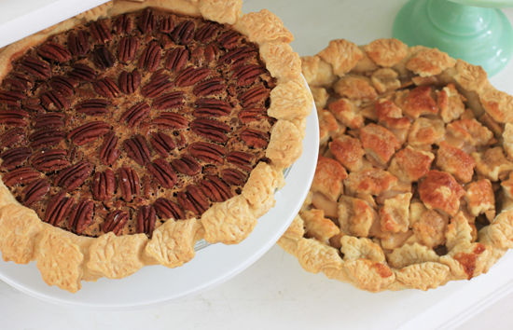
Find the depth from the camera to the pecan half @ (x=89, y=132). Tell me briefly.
0.534 m from the camera.
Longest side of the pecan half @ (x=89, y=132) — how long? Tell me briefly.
0.033 m end to end.
